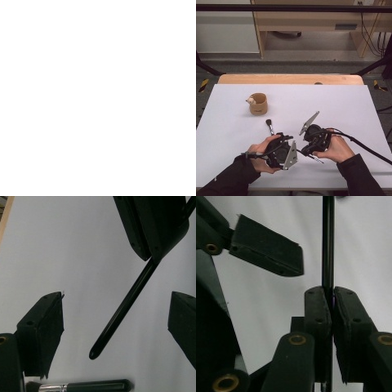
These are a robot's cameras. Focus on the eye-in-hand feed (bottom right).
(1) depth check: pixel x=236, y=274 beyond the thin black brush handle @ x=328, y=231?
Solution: Yes.
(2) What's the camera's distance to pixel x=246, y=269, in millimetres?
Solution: About 209 mm.
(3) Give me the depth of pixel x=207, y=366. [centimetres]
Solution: About 27 cm.
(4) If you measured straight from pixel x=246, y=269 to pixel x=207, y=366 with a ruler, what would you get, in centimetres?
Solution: About 14 cm.
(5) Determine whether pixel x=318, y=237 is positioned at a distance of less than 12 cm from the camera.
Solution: No.
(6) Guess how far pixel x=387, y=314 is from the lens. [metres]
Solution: About 0.17 m.
